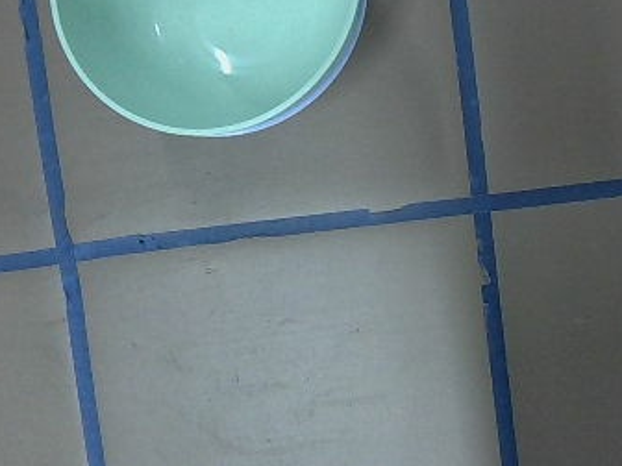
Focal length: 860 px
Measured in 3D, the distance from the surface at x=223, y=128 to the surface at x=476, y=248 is 16.3 centimetres.
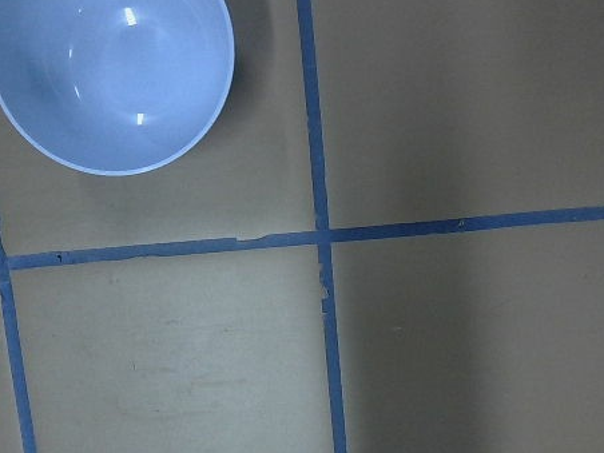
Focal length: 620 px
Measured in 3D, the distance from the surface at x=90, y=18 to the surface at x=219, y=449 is 32.7 centimetres.
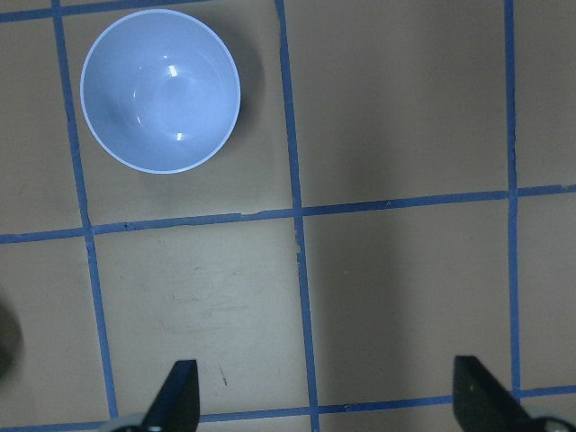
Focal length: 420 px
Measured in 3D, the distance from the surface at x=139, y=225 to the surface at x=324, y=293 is 22.6 centimetres.
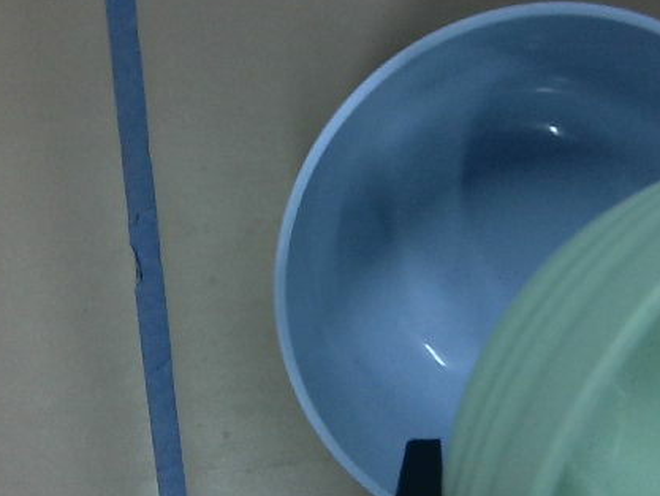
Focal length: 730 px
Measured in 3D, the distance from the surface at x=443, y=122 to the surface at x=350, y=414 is 9.6 centimetres.
